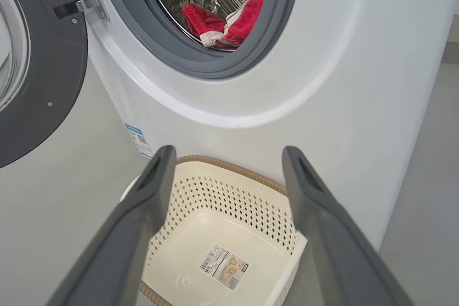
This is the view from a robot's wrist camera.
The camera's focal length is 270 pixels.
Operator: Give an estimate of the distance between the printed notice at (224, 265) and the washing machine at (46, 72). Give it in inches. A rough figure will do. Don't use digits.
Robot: Eighteen inches
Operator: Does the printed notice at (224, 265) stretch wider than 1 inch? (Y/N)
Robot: Y
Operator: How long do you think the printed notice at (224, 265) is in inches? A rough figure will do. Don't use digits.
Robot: Three inches
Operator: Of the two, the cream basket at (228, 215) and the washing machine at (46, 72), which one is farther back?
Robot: The cream basket
